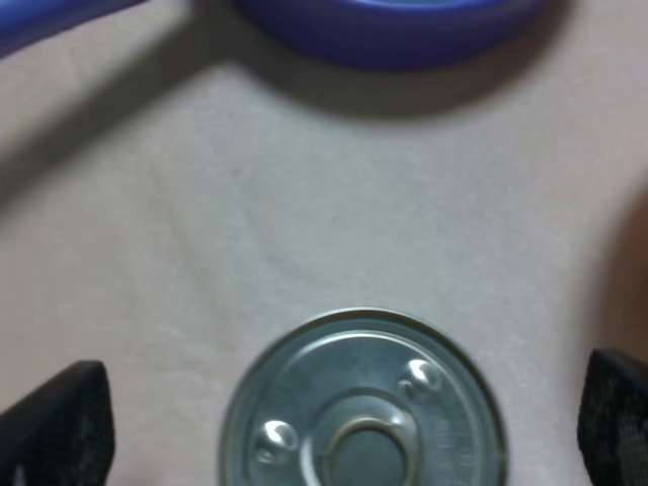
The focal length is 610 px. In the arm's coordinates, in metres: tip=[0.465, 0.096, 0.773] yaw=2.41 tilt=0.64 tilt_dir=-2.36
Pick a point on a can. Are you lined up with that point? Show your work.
Can: pixel (363, 400)
Where the gripper would land if lowered straight down: (339, 403)
Gap right in the image ~ 0.006 m
Gap up in the image ~ 0.001 m
Image right, in the arm's axes = (cos(yaw), sin(yaw)) = (cos(2.41), sin(2.41)) = (-0.744, 0.668)
Image up, in the arm's axes = (-sin(yaw), cos(yaw)) = (-0.668, -0.744)
Move = gap right * image right + gap up * image up = 0.006 * (-0.744, 0.668) + 0.001 * (-0.668, -0.744) = (-0.005, 0.003) m
Target = tip + move = (0.465, 0.096) + (-0.005, 0.003) = (0.460, 0.099) m
Distance to move = sqrt((-0.005)**2 + 0.003**2) = 0.006 m
Lined up (within 0.02 m)? 0.006 < 0.02, so yes
